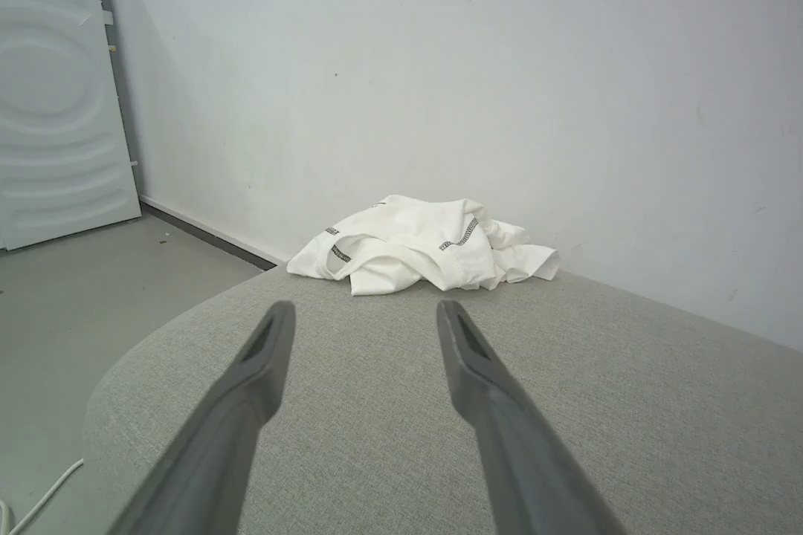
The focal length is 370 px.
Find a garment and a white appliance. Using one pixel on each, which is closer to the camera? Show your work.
Garment: pixel (424, 246), depth ≈ 39.4 cm
White appliance: pixel (32, 120), depth ≈ 104.0 cm
Compare the depths: 39.4 < 104.0
Closer to the camera: garment
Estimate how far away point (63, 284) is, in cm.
103.0
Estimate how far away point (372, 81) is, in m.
0.73
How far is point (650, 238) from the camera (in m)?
0.56
